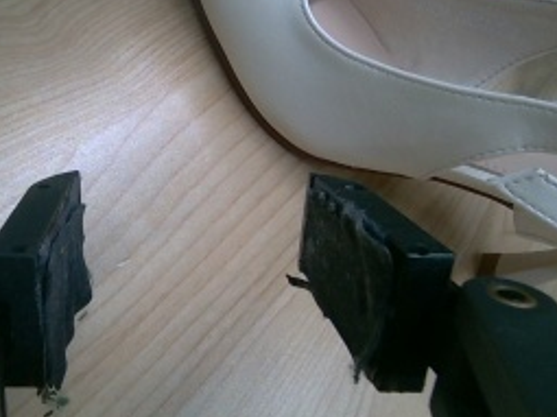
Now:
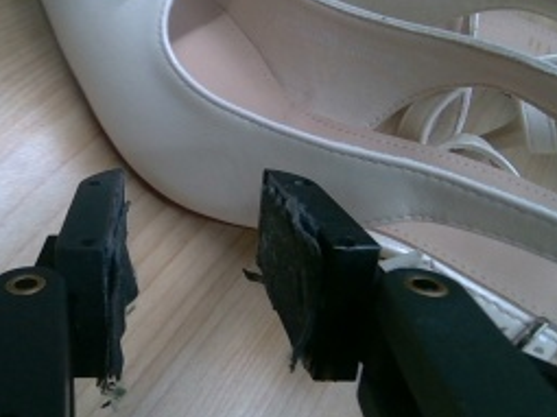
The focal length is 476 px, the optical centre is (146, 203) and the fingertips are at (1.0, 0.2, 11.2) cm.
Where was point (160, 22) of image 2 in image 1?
out of view
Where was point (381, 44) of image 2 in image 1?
[494, 12]
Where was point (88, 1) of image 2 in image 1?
out of view
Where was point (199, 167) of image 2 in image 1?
[327, 112]
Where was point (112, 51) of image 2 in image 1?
[256, 13]
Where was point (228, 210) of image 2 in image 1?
[347, 154]
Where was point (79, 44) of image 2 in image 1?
[226, 8]
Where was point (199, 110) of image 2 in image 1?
[333, 61]
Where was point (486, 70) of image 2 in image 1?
out of view
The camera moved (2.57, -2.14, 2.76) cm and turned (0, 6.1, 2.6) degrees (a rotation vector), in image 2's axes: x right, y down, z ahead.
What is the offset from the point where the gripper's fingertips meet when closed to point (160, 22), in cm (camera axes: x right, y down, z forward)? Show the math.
Same point in image 1: out of view, so can't triangulate
Depth ≈ 12.2 cm
Right of the camera = (x - centre x) × depth / focal length = (160 - 146) × 12.2 / 476 = 0.4 cm
Down from the camera = (y - centre y) × depth / focal length = (22 - 203) × 12.2 / 476 = -4.6 cm
Offset = (right, down, depth) - fingertips = (0.4, -4.6, 12.2) - (1.0, 0.2, 11.2) = (-0.6, -4.8, 1.0) cm
Is that point where the fingertips would close? no
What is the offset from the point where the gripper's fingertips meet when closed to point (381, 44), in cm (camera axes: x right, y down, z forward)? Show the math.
Same point in image 1: (494, 12)
Lens distortion: small
Without the rotation = (494, 12) rotated by (0, -6.1, -2.6) degrees = (413, 11)
Parallax in y = 11 - 44 = -33 px
Pixels from centre = 11 - 203 = -192 px
Depth = (focal length × move down - pixels from centre × move ahead) / parallax = (476 × (-2.14) - (-192) × 2.76) / (-33) = (-1018.64 - (-529.92)) / (-33) = -488.72 / (-33) = 14.8 cm
Right of the camera = (x - centre x) × depth / focal length = (381 - 146) × 14.8 / 476 = 7.3 cm
Down from the camera = (y - centre y) × depth / focal length = (44 - 203) × 14.8 / 476 = -4.9 cm
Offset = (right, down, depth) - fingertips = (7.3, -4.9, 14.8) - (1.0, 0.2, 11.2) = (6.3, -5.1, 3.6) cm
Is that point where the fingertips would close? no
